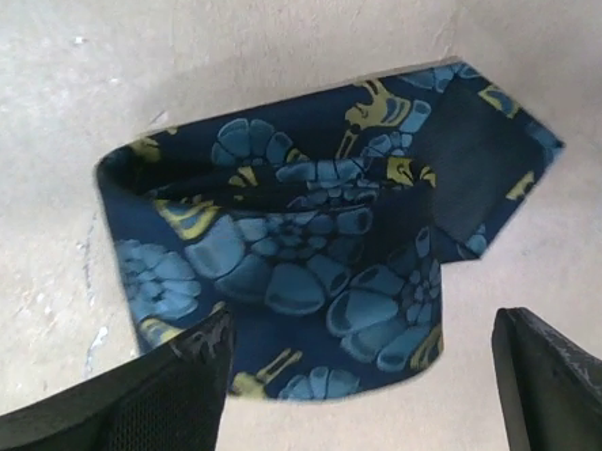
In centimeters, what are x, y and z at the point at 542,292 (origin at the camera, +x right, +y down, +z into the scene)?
(10.7, 3.0, 24.5)

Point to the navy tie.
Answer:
(325,245)

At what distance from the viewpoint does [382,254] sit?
16.0cm

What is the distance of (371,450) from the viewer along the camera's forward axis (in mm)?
266

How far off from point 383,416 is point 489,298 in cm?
7.2

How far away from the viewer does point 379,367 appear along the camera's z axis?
17.1 centimetres

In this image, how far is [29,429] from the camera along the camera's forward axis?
0.270 ft

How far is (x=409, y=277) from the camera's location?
0.166 meters

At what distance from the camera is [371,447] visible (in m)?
0.265

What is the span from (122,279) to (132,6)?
0.087m

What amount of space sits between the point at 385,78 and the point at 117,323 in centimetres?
13.5

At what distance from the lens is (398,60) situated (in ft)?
0.678

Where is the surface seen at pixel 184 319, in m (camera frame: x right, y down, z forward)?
(-0.031, 0.026, 0.170)

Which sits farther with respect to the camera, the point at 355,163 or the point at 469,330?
the point at 469,330

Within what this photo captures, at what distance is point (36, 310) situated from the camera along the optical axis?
0.754 ft

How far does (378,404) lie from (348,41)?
154 mm

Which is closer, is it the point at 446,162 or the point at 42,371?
the point at 446,162
